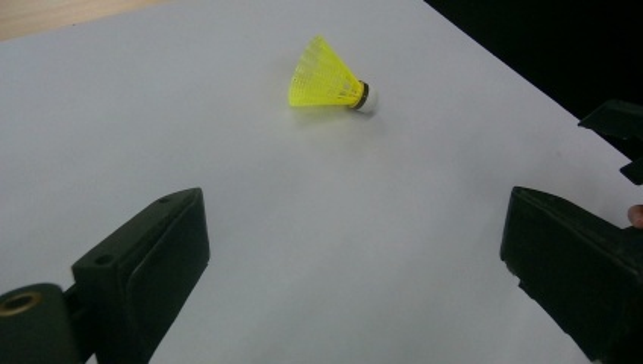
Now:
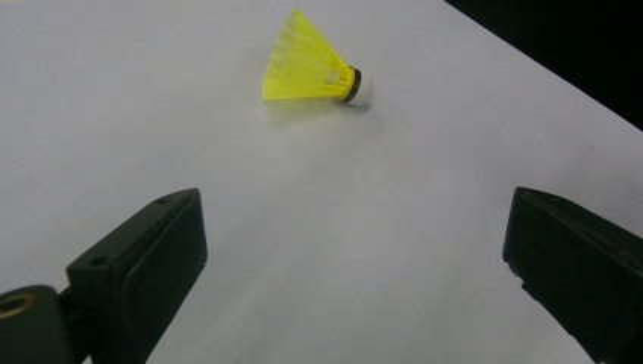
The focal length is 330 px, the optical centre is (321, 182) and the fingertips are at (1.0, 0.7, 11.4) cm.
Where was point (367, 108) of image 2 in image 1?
[372, 115]
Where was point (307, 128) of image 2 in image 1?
[323, 129]
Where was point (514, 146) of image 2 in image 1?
[495, 150]
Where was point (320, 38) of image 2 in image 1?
[337, 59]
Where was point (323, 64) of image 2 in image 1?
[339, 78]
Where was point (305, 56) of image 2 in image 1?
[324, 71]
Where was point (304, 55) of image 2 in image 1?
[323, 70]
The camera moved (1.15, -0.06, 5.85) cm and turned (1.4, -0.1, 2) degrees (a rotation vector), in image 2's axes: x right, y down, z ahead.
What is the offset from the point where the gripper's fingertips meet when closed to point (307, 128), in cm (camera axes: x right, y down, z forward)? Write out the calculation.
In image 1: (323, 129)
Lens distortion: small
Corrected for the turn = (323, 129) rotated by (-1.4, 0.1, -2) degrees = (322, 137)
Shift in x = 322 - 307 = 15 px
Pixels from centre = 322 - 321 = 1 px
Depth = (focal length · move right - pixels from centre · move ahead) / shift = (330 · 1.15 - 1 · 5.85) / 15 = (379.5 - 5.85) / 15 = 373.65 / 15 = 24.9 cm
Right of the camera = (x - centre x) · depth / focal length = (307 - 321) · 24.9 / 330 = -1.1 cm
Down from the camera = (y - centre y) · depth / focal length = (128 - 182) · 24.9 / 330 = -4.1 cm
From the fingertips = (right, down, depth) - fingertips = (-1.1, -4.1, 24.9) - (1.0, 0.7, 11.4) = (-2.1, -4.8, 13.5) cm
Between the fingers? no
